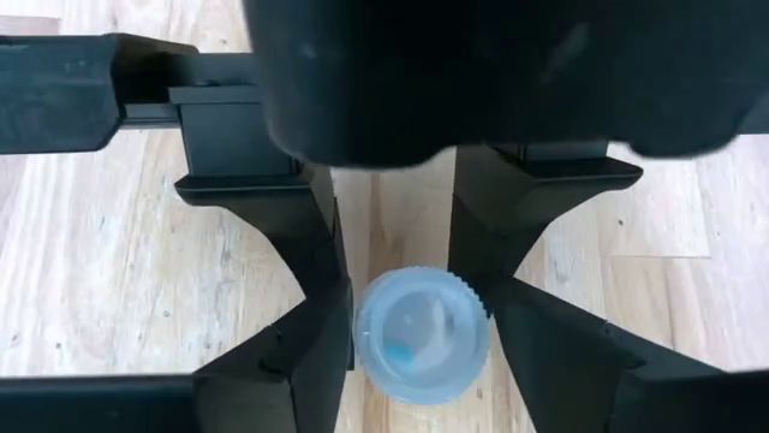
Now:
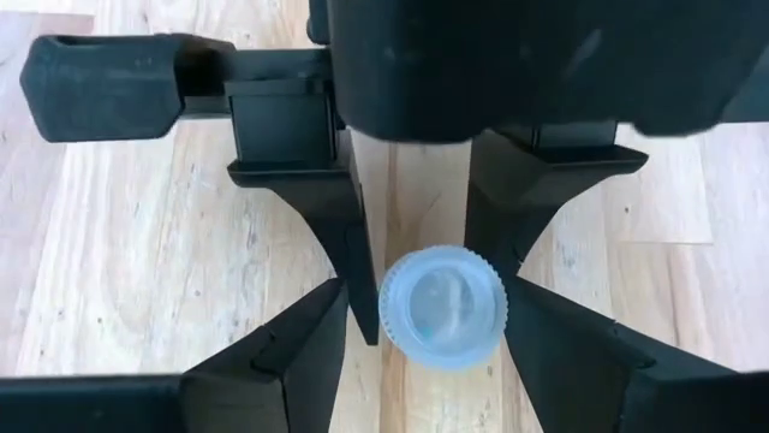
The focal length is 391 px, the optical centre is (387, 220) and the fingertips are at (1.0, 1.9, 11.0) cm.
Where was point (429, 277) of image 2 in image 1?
[404, 301]
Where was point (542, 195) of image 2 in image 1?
[530, 210]
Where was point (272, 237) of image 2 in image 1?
[247, 253]
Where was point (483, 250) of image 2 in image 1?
[467, 269]
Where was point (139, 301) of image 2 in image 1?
[103, 323]
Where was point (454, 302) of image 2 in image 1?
[433, 327]
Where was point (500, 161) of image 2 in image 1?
[486, 175]
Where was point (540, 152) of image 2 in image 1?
[527, 165]
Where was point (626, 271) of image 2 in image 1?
[621, 285]
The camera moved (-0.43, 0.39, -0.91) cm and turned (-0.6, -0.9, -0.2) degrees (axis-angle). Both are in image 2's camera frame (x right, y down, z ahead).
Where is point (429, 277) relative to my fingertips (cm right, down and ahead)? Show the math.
In image 1: (404, 301)
Lens distortion: small
Corrected for the turn = (404, 301) rotated by (0.6, 0.9, 0.2) degrees = (410, 297)
Parallax in y = 297 − 277 = 20 px
Pixels from centre = 297 − 220 = 77 px
Depth = (focal length × move down − pixels from centre × move ahead) ÷ parallax = (391 × 0.39 − 77 × (-0.91)) ÷ 20 = (152.49 − (-70.07)) ÷ 20 = 222.56 ÷ 20 = 11.1 cm
Right of the camera = (x − centre x) × depth ÷ focal length = (429 − 387) × 11.1 ÷ 391 = 1.2 cm
Down from the camera = (y − centre y) × depth ÷ focal length = (277 − 220) × 11.1 ÷ 391 = 1.6 cm
Offset = (right, down, depth) − fingertips = (1.2, 1.6, 11.1) − (1.0, 1.9, 11.0) = (0.2, -0.3, 0.1) cm
Between the fingers? yes
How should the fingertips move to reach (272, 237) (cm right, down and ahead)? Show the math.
In image 1: (247, 253)
Lens distortion: small
Corrected for the turn = (247, 253) rotated by (0.6, 0.9, 0.2) degrees = (254, 248)
Parallax in x = 254 − 272 = -18 px
Pixels from centre = 254 − 387 = -133 px
Depth = (focal length × move right − pixels from centre × move ahead) ÷ parallax = (391 × (-0.43) − (-133) × (-0.91)) ÷ (-18) = (-168.13 − 121.03) ÷ (-18) = -289.16 ÷ (-18) = 16.1 cm
Right of the camera = (x − centre x) × depth ÷ focal length = (272 − 387) × 16.1 ÷ 391 = -4.7 cm
Down from the camera = (y − centre y) × depth ÷ focal length = (237 − 220) × 16.1 ÷ 391 = 0.7 cm
Offset = (right, down, depth) − fingertips = (-4.7, 0.7, 16.1) − (1.0, 1.9, 11.0) = (-5.7, -1.2, 5.1) cm
Between the fingers? no
